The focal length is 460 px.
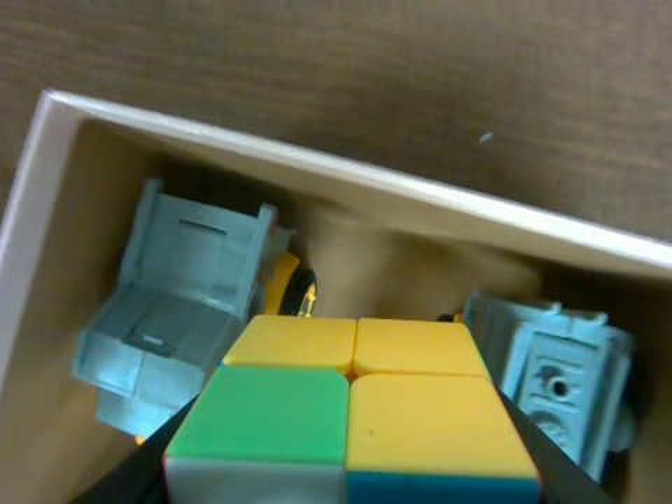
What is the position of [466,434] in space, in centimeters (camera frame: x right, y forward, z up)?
(1.9, 6.6, -2.7)

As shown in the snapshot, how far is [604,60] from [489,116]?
54 millimetres

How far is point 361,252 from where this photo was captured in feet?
0.673

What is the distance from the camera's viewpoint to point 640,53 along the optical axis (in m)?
0.195

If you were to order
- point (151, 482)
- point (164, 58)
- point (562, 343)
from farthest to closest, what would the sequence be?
point (164, 58), point (562, 343), point (151, 482)

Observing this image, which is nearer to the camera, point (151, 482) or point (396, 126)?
point (151, 482)

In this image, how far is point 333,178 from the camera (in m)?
0.114

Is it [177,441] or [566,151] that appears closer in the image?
[177,441]

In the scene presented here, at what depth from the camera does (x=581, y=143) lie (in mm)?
196

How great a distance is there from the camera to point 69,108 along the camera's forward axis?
0.121m

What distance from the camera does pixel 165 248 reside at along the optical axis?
0.498ft

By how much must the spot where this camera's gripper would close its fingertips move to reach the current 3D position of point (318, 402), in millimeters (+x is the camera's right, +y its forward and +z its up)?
(-2, -24, 11)

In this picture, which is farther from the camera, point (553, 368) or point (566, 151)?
point (566, 151)

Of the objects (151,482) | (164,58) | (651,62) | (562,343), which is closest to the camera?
(151,482)

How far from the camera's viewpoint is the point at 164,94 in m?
0.226

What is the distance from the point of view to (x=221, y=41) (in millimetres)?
224

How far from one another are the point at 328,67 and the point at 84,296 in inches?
5.70

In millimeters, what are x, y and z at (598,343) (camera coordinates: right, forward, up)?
(75, 129, -26)

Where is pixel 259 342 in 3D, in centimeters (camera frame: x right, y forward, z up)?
(-1.5, 8.9, -1.8)

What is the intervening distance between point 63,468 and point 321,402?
0.485 feet

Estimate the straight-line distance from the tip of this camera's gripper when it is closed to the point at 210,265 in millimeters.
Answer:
74

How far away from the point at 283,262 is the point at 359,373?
0.098 meters

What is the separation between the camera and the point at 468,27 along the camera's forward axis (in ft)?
0.677

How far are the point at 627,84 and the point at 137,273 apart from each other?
21.3 centimetres

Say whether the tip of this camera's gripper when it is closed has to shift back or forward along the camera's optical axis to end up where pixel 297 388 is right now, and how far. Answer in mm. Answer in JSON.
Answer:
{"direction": "back", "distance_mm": 21}

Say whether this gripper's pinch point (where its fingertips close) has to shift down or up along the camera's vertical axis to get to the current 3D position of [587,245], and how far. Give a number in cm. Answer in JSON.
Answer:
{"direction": "up", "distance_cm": 3.6}

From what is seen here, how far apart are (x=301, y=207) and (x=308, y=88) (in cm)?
5.7
